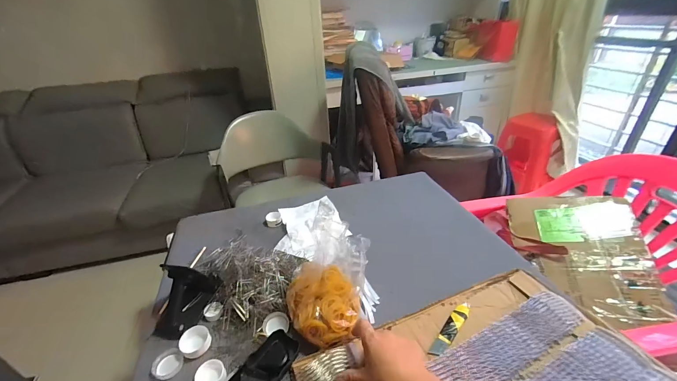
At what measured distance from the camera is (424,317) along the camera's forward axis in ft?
1.570

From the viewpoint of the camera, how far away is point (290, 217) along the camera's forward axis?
0.724 meters

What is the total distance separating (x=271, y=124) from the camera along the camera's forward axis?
1.454m

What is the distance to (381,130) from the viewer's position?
1.213m

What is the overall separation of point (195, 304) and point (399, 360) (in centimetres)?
37.8

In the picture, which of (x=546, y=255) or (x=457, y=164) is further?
(x=457, y=164)

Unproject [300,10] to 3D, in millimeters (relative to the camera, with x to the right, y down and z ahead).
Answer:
(-187, -895, 1473)

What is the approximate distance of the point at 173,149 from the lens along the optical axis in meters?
2.015

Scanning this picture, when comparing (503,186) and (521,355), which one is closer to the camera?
(521,355)

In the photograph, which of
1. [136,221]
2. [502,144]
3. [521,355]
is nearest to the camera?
[521,355]

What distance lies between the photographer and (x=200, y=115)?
2.041m

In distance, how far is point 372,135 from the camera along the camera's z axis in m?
1.213

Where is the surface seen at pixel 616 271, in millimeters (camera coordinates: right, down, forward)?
(692, 201, 740)

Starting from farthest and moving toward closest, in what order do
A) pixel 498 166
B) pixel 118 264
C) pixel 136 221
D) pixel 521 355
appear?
pixel 118 264 → pixel 136 221 → pixel 498 166 → pixel 521 355

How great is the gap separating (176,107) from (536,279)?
218.1 cm

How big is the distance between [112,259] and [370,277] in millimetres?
1970

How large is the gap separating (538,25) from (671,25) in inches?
26.11

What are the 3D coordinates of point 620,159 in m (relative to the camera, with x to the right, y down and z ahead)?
(0.820, -0.092, 0.867)

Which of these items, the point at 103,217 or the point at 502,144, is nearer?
the point at 103,217

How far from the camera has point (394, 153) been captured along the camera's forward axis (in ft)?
4.233

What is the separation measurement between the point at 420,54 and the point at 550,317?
229.6 centimetres

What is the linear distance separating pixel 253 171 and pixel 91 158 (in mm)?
1057

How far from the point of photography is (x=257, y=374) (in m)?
0.408
